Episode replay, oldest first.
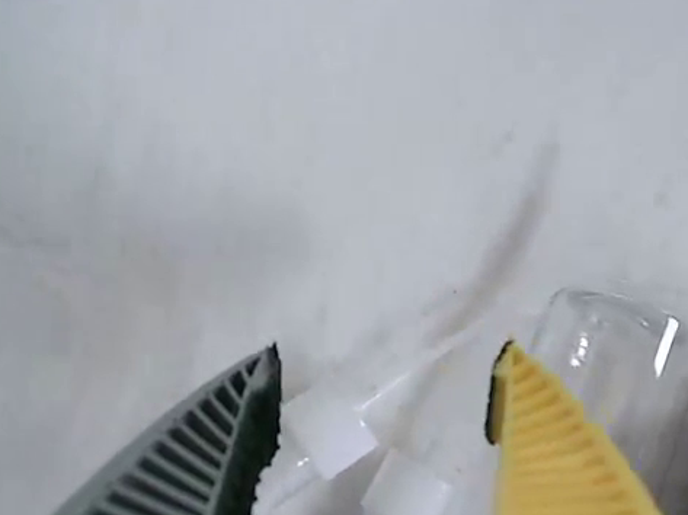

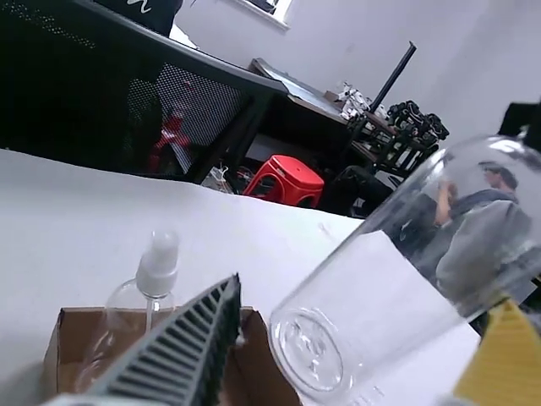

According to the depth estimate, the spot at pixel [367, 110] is 235 centimeters from the camera.
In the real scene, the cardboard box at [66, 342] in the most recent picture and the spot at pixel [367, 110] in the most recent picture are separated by 231 centimeters, point to point.
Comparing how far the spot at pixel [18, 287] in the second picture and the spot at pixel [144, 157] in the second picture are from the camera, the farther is the spot at pixel [144, 157] in the second picture.
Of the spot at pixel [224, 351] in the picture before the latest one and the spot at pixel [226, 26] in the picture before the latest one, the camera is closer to the spot at pixel [224, 351] in the picture before the latest one.
